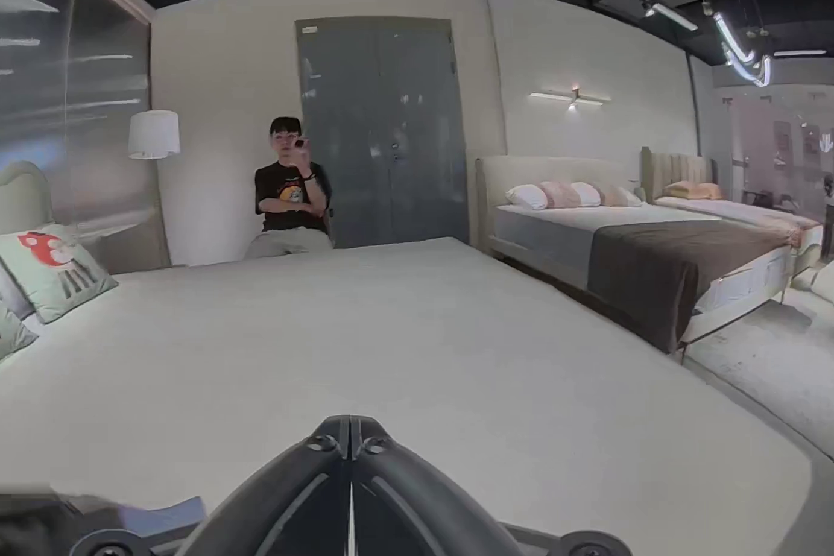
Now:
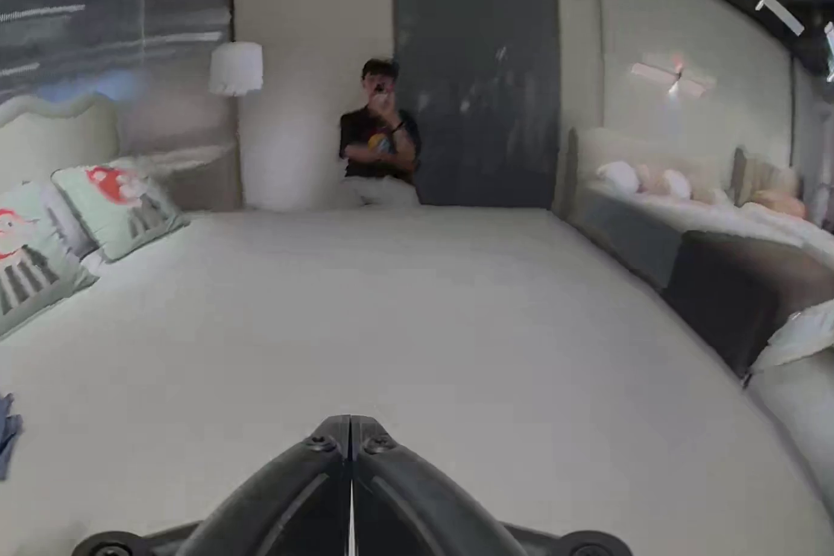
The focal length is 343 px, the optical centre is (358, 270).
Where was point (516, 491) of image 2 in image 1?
hidden
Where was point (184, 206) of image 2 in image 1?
[111, 270]
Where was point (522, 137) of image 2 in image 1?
[430, 174]
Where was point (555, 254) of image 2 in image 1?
[456, 270]
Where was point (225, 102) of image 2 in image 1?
[146, 167]
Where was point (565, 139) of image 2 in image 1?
[472, 169]
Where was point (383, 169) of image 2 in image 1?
[298, 220]
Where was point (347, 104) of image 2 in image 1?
[259, 162]
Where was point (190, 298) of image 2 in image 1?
[121, 347]
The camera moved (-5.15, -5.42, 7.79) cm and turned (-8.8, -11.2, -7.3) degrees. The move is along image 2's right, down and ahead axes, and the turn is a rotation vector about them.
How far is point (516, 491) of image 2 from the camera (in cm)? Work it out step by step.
Match in image 1: hidden, so can't triangulate
Depth ≈ 26.6 cm
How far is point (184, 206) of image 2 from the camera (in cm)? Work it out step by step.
Match in image 1: (111, 270)
Lens distortion: too large to triangulate
Depth ≈ 206.0 cm
